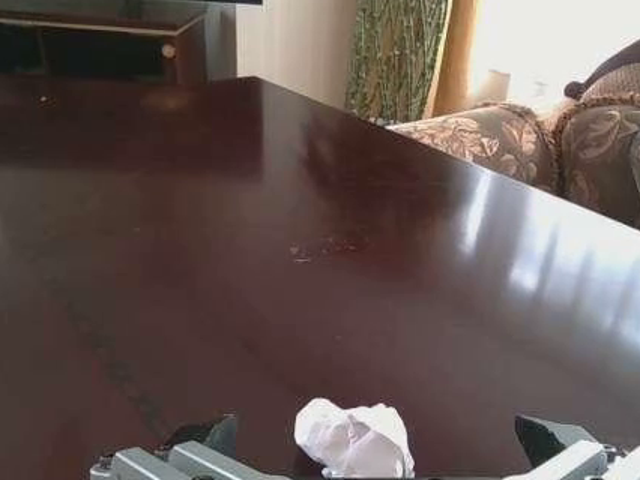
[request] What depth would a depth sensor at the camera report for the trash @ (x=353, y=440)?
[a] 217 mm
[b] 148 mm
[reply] [a] 217 mm
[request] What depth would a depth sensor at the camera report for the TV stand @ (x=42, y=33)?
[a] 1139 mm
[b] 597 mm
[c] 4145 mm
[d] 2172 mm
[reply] [d] 2172 mm
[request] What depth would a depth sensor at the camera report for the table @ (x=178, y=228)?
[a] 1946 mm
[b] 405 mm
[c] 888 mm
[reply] [b] 405 mm
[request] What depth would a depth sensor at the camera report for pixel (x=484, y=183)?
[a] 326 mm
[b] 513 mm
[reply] [b] 513 mm
